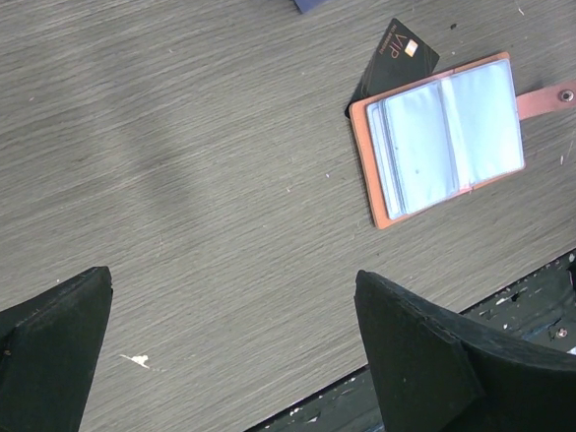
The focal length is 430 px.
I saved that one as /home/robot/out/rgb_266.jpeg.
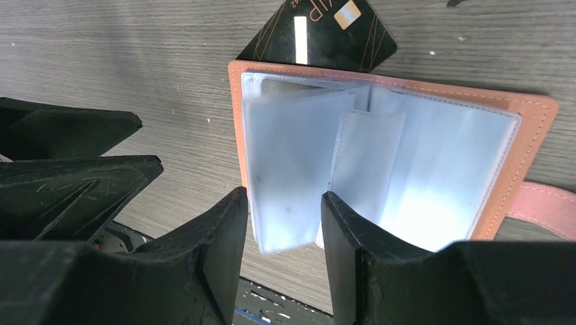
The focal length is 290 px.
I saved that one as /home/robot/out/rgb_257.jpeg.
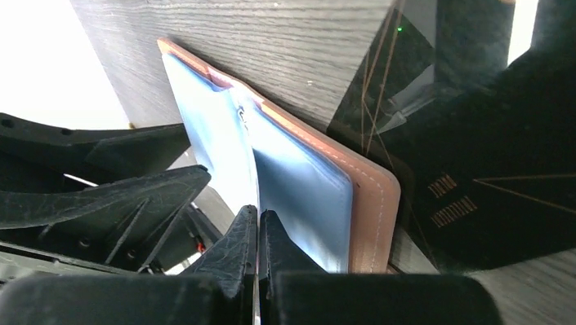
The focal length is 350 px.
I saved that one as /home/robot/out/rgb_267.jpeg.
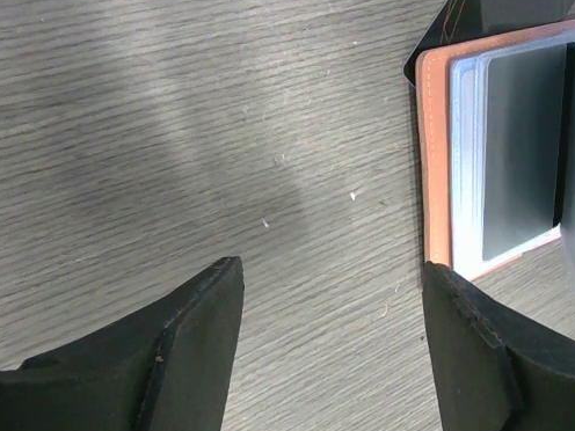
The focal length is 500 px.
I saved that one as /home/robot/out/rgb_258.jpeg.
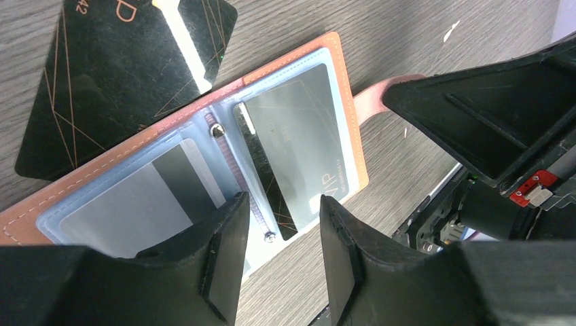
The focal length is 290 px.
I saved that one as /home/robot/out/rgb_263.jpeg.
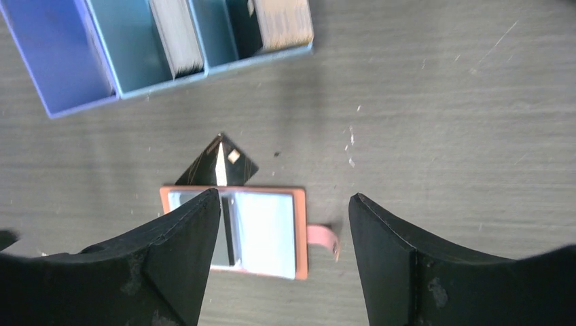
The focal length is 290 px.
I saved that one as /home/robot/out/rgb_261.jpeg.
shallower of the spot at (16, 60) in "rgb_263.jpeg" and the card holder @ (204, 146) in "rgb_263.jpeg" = spot at (16, 60) in "rgb_263.jpeg"
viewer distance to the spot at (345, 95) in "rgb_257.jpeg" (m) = 0.14
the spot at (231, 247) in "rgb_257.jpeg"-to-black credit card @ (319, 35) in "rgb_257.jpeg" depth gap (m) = 0.04
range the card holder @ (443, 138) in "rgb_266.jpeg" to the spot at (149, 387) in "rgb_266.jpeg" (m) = 0.30
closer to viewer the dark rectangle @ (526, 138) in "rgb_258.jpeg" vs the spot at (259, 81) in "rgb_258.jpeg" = spot at (259, 81) in "rgb_258.jpeg"
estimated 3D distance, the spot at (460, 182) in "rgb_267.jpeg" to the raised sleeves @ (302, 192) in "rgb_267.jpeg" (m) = 0.06
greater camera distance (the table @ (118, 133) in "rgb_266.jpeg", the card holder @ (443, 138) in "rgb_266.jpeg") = card holder
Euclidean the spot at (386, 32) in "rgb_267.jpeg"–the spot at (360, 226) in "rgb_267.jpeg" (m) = 0.06
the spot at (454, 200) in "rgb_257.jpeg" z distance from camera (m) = 0.15
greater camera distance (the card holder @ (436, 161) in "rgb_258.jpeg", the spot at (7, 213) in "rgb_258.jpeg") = card holder @ (436, 161) in "rgb_258.jpeg"
